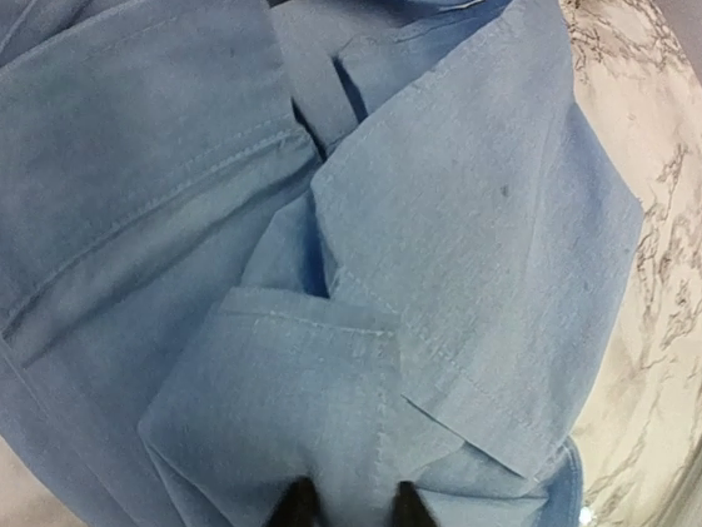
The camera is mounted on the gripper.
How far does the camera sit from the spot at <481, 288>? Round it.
13 centimeters

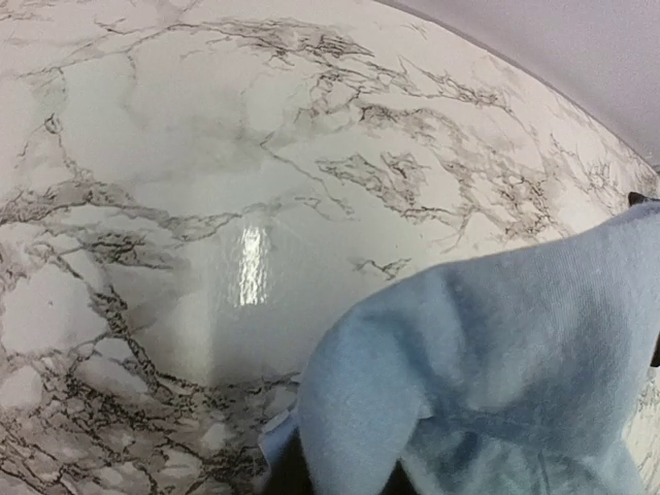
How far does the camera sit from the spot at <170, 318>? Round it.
14 centimeters

